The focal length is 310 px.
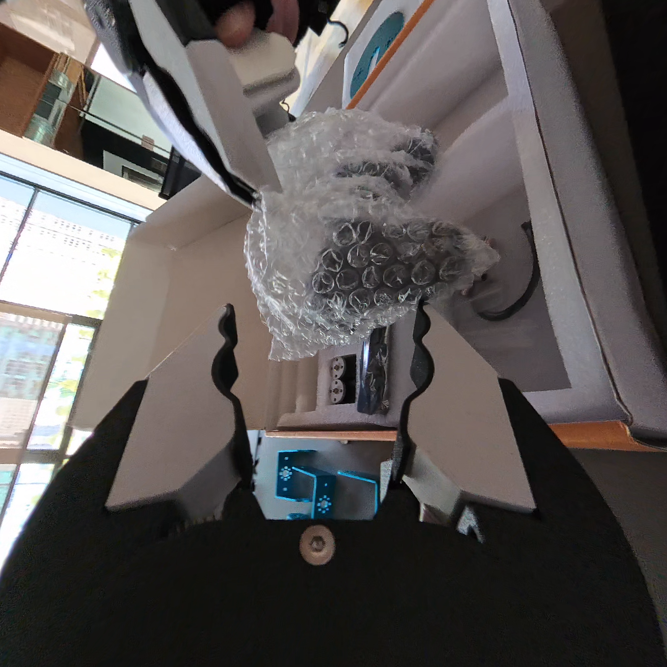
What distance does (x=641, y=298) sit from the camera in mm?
160

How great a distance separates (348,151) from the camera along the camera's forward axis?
5.65 inches

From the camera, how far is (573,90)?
0.214 meters

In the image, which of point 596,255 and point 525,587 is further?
point 596,255

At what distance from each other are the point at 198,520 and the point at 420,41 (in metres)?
0.365

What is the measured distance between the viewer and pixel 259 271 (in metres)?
0.138

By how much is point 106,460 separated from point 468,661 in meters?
0.074

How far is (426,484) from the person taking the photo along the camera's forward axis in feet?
0.226

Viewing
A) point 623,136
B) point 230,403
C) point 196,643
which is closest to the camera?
point 196,643

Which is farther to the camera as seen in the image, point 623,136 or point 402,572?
point 623,136

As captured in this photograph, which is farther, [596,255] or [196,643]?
[596,255]

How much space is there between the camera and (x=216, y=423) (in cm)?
7.5

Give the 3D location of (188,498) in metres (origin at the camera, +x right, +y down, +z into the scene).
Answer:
(-0.030, 0.033, 0.062)

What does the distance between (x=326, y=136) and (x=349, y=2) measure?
3.722 metres

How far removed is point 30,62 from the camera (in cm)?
268.9

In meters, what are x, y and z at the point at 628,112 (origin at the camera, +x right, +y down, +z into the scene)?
(0.165, -0.124, 0.176)

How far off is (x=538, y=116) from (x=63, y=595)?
224 millimetres

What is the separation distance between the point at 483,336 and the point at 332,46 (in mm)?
3659

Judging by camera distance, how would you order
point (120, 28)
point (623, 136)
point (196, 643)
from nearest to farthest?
point (196, 643) < point (120, 28) < point (623, 136)

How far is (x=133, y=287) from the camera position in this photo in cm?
52.0

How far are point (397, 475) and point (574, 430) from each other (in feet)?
0.233

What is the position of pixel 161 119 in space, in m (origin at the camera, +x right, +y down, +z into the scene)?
(-0.095, -0.117, 0.165)

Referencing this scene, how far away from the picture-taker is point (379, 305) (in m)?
0.141
